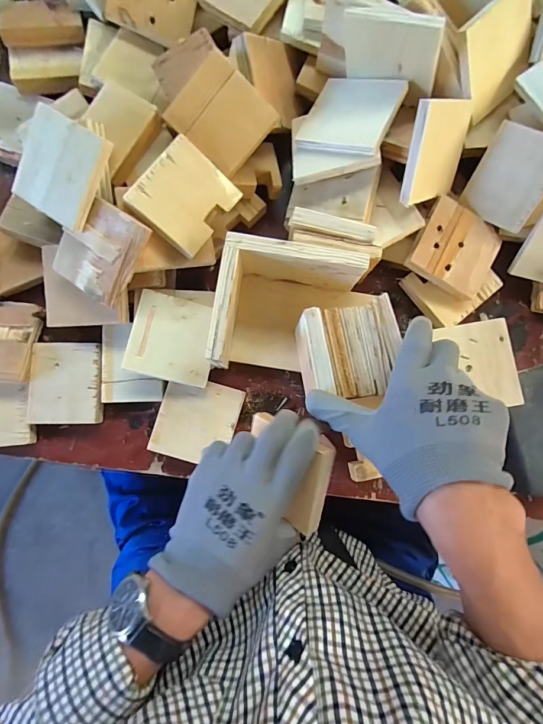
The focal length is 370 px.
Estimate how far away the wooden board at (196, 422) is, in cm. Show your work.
Edge pixels: (210, 381), (186, 462)
Real size: about 9.4 cm
Size in the image = sqrt((210 - 186)^2 + (462 - 381)^2) = 84 px
Distance = focal length * real size / size in the image = 370 * 9.4 / 84 = 41.4 cm
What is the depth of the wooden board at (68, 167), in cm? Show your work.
Edge pixels: (75, 120), (41, 213)
Real size: about 9.6 cm
Size in the image = sqrt((75 - 41)^2 + (213 - 120)^2) = 99 px
Distance = focal length * real size / size in the image = 370 * 9.6 / 99 = 35.9 cm
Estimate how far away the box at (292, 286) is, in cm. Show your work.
Edge pixels: (213, 299), (369, 299)
Real size: about 16.8 cm
Size in the image = 369 - 213 = 156 px
Distance = focal length * real size / size in the image = 370 * 16.8 / 156 = 39.8 cm
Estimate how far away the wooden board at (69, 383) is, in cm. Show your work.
Edge pixels: (64, 342), (64, 425)
Real size: about 9.2 cm
Size in the image = 425 - 342 = 83 px
Distance = focal length * real size / size in the image = 370 * 9.2 / 83 = 41.0 cm
